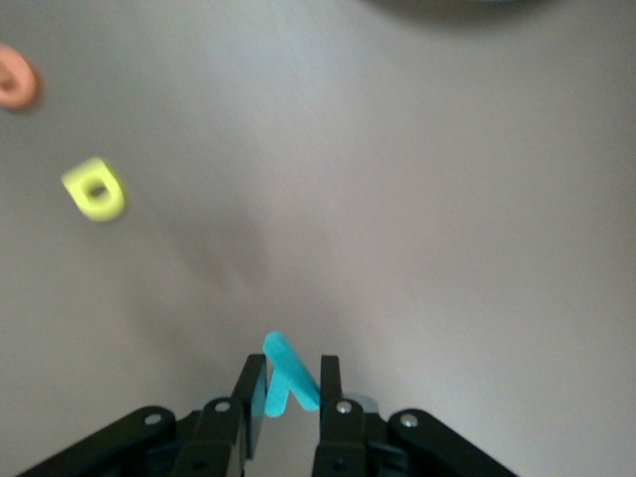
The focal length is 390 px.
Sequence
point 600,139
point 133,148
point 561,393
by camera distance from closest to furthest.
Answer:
point 133,148
point 600,139
point 561,393

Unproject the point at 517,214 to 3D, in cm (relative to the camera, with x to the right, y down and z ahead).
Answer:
(11.8, -1.5, 22.8)

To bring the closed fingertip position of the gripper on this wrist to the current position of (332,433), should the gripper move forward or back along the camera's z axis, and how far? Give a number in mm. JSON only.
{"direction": "back", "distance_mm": 59}

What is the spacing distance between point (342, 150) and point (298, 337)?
110 millimetres

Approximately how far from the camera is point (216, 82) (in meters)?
0.201

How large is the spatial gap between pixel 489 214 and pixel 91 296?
23.2 centimetres

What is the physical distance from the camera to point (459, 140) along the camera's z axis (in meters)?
0.218

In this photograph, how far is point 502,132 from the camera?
22.0 cm

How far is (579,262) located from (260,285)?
197 millimetres

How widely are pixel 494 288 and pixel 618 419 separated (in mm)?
134

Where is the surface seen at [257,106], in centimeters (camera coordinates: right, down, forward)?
(-3.3, -7.1, 20.5)

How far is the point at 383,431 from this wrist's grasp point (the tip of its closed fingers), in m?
0.059

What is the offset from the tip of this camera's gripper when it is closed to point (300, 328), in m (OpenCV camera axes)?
(-0.001, -0.008, 0.062)

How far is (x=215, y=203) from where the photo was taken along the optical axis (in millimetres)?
210

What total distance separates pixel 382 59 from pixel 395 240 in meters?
0.100

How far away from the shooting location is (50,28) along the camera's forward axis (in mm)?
189

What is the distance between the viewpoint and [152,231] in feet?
0.686

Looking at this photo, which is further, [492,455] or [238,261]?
[492,455]

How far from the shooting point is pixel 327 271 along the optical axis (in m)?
0.222

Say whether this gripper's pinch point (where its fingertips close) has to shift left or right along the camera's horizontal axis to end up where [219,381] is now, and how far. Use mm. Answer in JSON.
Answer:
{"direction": "left", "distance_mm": 49}

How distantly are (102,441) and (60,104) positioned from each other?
172mm

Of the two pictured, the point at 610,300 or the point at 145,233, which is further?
the point at 610,300

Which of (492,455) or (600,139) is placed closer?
(600,139)

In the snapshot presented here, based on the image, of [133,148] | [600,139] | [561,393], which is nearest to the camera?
[133,148]

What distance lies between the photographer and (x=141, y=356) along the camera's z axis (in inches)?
8.62

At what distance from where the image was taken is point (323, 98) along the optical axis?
0.681 ft

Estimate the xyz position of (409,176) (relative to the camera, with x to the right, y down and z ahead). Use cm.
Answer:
(5.1, -3.6, 21.9)
